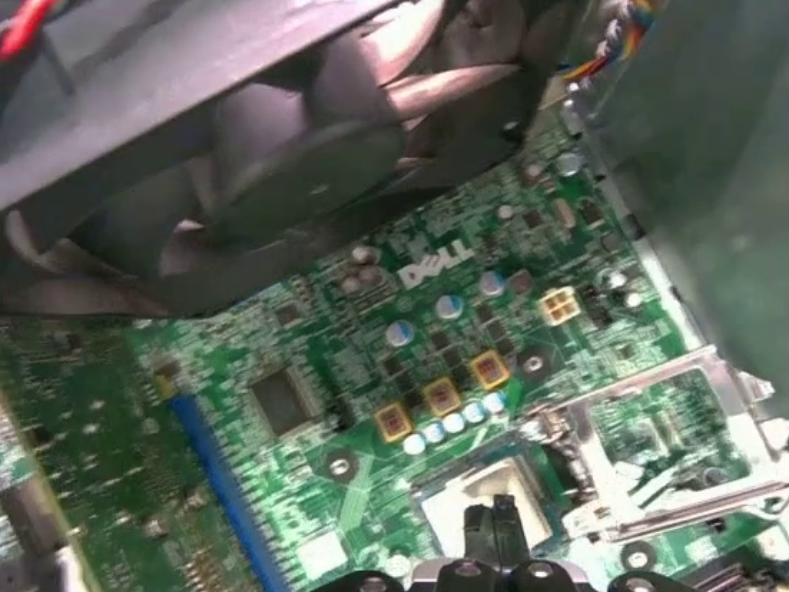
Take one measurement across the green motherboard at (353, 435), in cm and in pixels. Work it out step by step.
Real size ≈ 18.0 cm
Opposite edges: (76, 544), (667, 313)
Apparent size = sqrt((667 - 76)^2 + (544 - 313)^2) = 635 px
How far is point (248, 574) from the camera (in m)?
0.176
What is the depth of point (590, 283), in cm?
19.6
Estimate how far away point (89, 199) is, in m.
0.076
